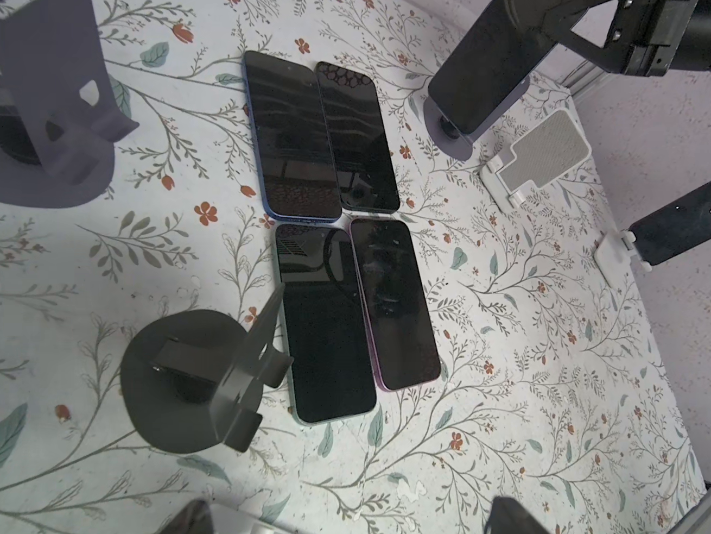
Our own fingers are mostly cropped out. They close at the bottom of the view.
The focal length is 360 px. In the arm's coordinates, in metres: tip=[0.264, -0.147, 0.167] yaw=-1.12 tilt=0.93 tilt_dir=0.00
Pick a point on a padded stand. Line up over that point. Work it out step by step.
Padded stand: at (197, 369)
Going straight down, the gripper lands at: (218, 480)
Error right in the picture ≈ -0.026 m
Error up in the picture ≈ 0.055 m
Picture right, in the arm's axes = (cos(yaw), sin(yaw)) = (cos(-1.12), sin(-1.12)) = (0.436, -0.900)
Picture up, in the arm's axes = (-sin(yaw), cos(yaw)) = (0.900, 0.436)
Move = error right × picture right + error up × picture up = -0.026 × (0.436, -0.900) + 0.055 × (0.900, 0.436) = (0.038, 0.047) m
Target = tip + move = (0.264, -0.147) + (0.038, 0.047) = (0.302, -0.100) m
Distance to move = √(0.038² + 0.047²) = 0.060 m
Lined up before the move (within 0.02 m)? 0.060 ≥ 0.02, so no
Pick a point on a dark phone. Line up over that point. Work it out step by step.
Dark phone: at (367, 183)
Going straight down, the gripper lands at: (218, 480)
Error right in the picture ≈ 0.108 m
Error up in the picture ≈ 0.242 m
Picture right, in the arm's axes = (cos(yaw), sin(yaw)) = (cos(-1.12), sin(-1.12)) = (0.436, -0.900)
Picture up, in the arm's axes = (-sin(yaw), cos(yaw)) = (0.900, 0.436)
Move = error right × picture right + error up × picture up = 0.108 × (0.436, -0.900) + 0.242 × (0.900, 0.436) = (0.265, 0.008) m
Target = tip + move = (0.264, -0.147) + (0.265, 0.008) = (0.529, -0.139) m
Distance to move = √(0.265² + 0.008²) = 0.265 m
Lined up before the move (within 0.02 m)? 0.265 ≥ 0.02, so no
